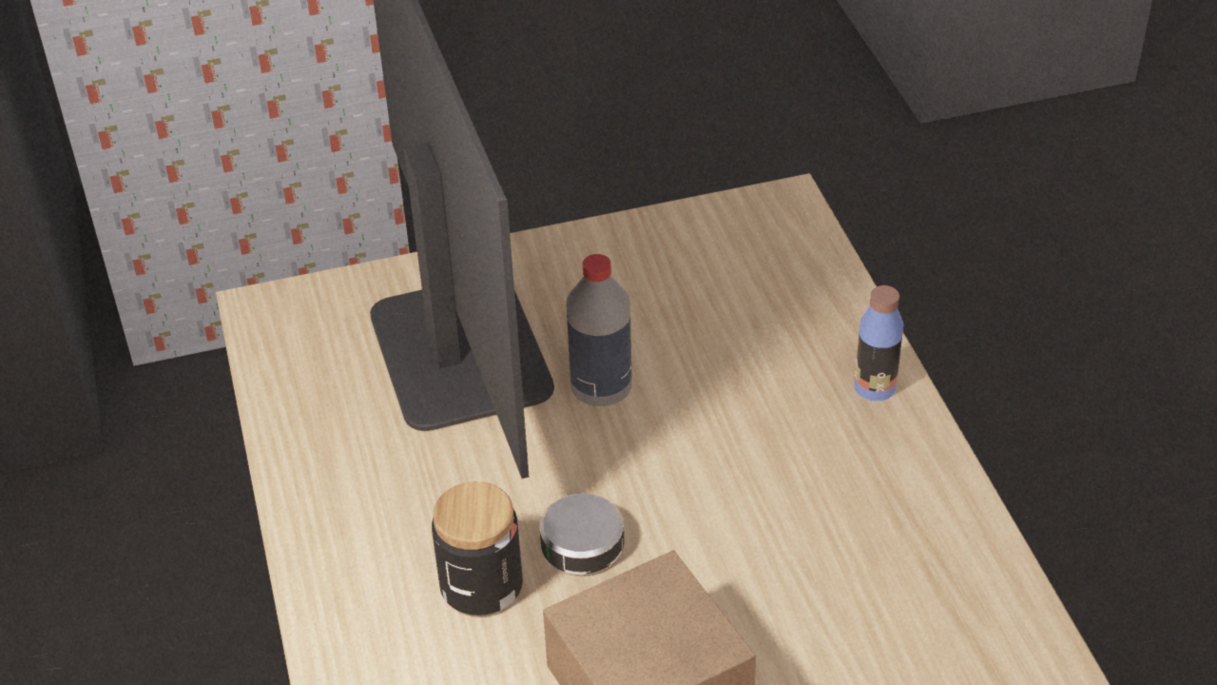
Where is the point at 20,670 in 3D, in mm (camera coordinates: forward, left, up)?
(2544, 814, -454)

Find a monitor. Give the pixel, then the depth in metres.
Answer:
[452, 254], 1.934 metres

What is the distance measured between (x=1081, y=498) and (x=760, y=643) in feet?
3.60

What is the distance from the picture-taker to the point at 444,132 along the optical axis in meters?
1.79

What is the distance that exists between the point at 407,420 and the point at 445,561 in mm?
271

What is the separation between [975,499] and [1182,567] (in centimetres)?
85.8

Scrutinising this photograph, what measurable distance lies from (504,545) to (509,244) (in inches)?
12.32

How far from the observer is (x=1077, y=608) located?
257.7 cm

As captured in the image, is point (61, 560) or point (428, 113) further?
point (61, 560)

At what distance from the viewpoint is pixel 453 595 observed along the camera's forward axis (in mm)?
1796

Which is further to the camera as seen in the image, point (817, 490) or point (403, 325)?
point (403, 325)

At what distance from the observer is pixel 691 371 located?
2.05m

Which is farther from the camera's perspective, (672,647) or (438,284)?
(438,284)

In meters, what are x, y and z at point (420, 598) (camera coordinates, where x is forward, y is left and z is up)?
(1.829, 0.187, -0.255)

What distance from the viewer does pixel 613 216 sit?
225.2 centimetres

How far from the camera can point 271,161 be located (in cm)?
278.0

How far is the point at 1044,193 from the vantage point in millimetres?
3239

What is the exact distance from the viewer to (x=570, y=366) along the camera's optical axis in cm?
200.6
